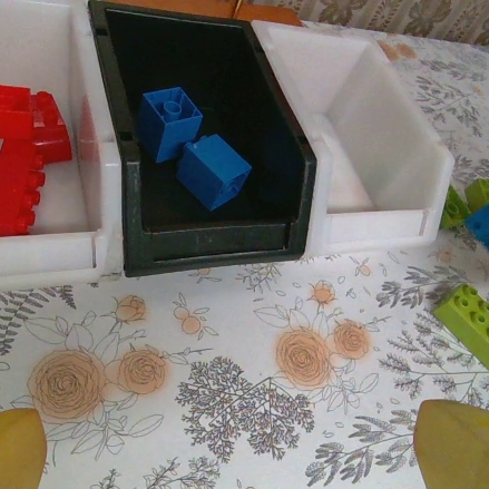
- If the black bin seen at (x=152, y=50) were slid straight up to the top edge of the photo, would it still be in the right half?
Options: no | yes
- no
- In a 1x2 grid whose cells are indexed by decreasing x, which cell contains the green brick seen at (x=468, y=316), column 1 or column 0?
Options: column 1 | column 0
- column 0
- Is the small blue lego seen at (x=213, y=172)'s center x pixel coordinate greater than the green brick seen at (x=468, y=316)'s?
Options: yes | no
- no
- Would pulling the black bin seen at (x=152, y=50) to the left bring it closer to the centre of the photo?
Options: yes | no
- no
- Which of the green brick seen at (x=468, y=316) or the small blue lego seen at (x=213, y=172) survives longer if the picture is cropped upward from its bottom?
Options: the green brick | the small blue lego
- the small blue lego
